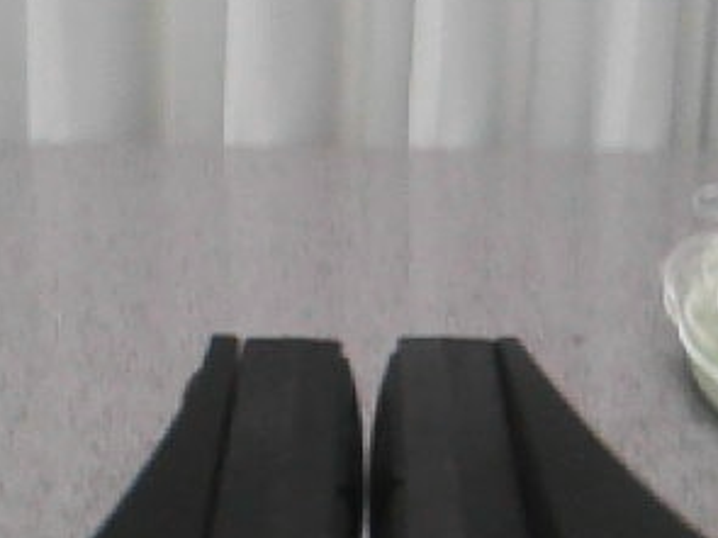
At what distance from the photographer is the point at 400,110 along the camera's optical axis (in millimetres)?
812

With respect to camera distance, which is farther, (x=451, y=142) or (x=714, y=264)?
(x=451, y=142)

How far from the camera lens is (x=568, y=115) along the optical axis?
82.1 centimetres

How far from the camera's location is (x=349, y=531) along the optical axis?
0.09 m

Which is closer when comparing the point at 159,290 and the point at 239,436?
the point at 239,436

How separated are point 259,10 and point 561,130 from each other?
224 millimetres

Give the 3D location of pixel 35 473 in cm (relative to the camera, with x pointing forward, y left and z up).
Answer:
(37.8, 9.9, -6.2)

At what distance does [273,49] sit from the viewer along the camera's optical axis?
0.79 meters

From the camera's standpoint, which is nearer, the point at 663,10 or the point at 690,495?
the point at 690,495

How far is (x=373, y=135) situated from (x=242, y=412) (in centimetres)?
72.6

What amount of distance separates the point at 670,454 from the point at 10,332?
0.850 feet

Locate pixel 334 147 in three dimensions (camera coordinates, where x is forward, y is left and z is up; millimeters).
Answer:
(808, 17, 83)

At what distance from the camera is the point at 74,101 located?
31.64 inches

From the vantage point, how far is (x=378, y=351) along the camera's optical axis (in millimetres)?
471

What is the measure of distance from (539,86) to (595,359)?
388mm

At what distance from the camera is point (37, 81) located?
79.7 centimetres

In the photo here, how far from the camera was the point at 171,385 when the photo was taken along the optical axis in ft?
1.45

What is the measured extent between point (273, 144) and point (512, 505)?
2.390ft

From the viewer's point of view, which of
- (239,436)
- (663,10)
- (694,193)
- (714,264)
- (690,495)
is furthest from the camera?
(663,10)

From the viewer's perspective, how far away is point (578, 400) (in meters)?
0.43

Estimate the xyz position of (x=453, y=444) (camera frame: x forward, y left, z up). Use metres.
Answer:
(0.101, -0.008, -0.014)

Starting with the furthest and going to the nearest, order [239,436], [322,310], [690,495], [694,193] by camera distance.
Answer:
1. [694,193]
2. [322,310]
3. [690,495]
4. [239,436]

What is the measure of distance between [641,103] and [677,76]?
0.04 metres
